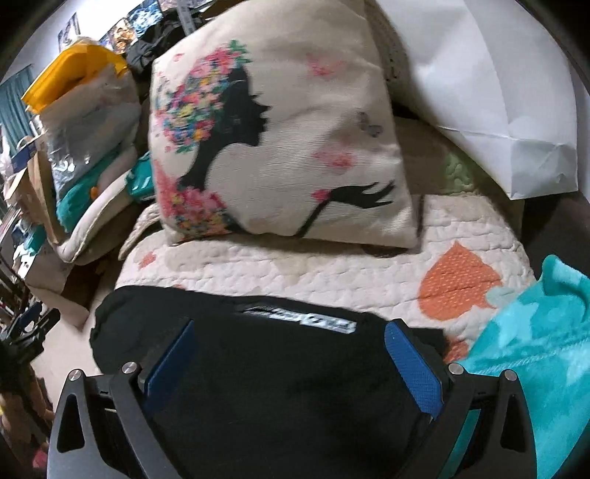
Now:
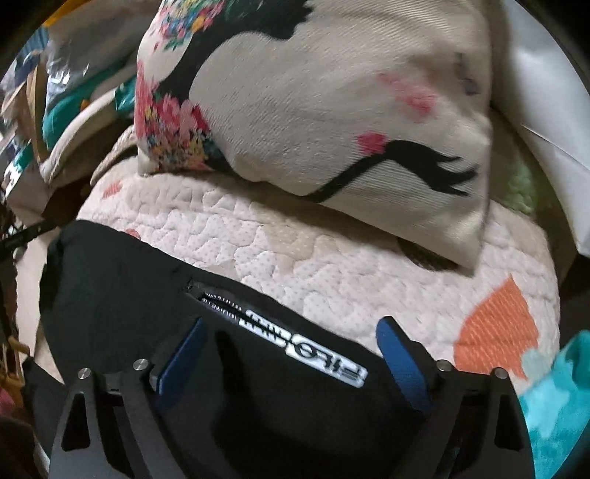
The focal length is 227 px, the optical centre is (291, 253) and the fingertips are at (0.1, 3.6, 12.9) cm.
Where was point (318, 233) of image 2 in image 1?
[308, 256]
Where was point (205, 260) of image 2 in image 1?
[240, 291]
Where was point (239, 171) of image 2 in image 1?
[249, 230]
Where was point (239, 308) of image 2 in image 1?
[268, 309]
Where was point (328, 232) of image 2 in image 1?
[314, 254]
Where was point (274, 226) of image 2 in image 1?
[280, 259]
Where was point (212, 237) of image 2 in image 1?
[241, 276]
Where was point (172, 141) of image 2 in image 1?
[198, 217]
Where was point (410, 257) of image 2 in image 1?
[371, 254]
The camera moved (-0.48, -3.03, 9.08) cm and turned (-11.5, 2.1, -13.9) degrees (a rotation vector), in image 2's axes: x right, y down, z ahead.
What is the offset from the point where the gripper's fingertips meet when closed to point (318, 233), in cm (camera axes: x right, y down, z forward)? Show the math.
In image 1: (308, 256)
Lens distortion: small
Without the rotation = (308, 256) rotated by (11.5, -2.1, 13.9) degrees = (304, 214)
Shift in y = 214 - 233 = -19 px
Pixels from centre = 214 - 253 = -39 px
Depth = (focal length * move down - pixels from centre * move ahead) / shift = (227 * (-3.03) - (-39) * 9.08) / (-19) = (-687.81 - (-354.12)) / (-19) = -333.69 / (-19) = 17.6 cm
Right of the camera = (x - centre x) * depth / focal length = (318 - 291) * 17.6 / 227 = 2.1 cm
Down from the camera = (y - centre y) * depth / focal length = (233 - 253) * 17.6 / 227 = -1.6 cm
Offset = (right, down, depth) - fingertips = (2.1, -1.6, 17.6) - (0.1, 3.6, 12.9) = (2.0, -5.2, 4.7) cm
If I closed now, would that point be between the fingertips? no
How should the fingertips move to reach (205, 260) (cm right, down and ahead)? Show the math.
In image 1: (240, 291)
Lens distortion: small
Without the rotation = (240, 291) rotated by (11.5, -2.1, 13.9) degrees = (230, 231)
Shift in y = 231 - 260 = -29 px
Pixels from centre = 231 - 253 = -22 px
Depth = (focal length * move down - pixels from centre * move ahead) / shift = (227 * (-3.03) - (-22) * 9.08) / (-29) = (-687.81 - (-199.76)) / (-29) = -488.05 / (-29) = 16.8 cm
Right of the camera ≈ -6.8 cm
Down from the camera ≈ 0.5 cm
Offset = (right, down, depth) - fingertips = (-6.8, 0.5, 16.8) - (0.1, 3.6, 12.9) = (-6.9, -3.1, 3.9) cm
If I closed now, would that point be between the fingertips? no
